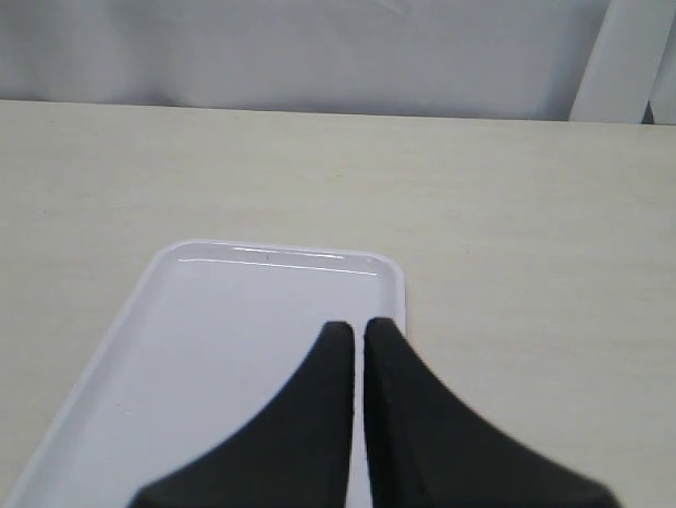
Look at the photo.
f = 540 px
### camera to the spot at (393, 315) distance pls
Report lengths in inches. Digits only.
14

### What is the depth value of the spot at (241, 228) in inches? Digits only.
18

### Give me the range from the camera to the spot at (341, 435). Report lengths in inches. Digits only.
3

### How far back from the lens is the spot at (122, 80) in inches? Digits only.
27

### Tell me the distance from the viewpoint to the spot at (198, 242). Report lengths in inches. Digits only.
16

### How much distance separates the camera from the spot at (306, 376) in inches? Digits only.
4

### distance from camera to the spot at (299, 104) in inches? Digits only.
28

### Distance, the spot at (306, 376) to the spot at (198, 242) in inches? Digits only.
13

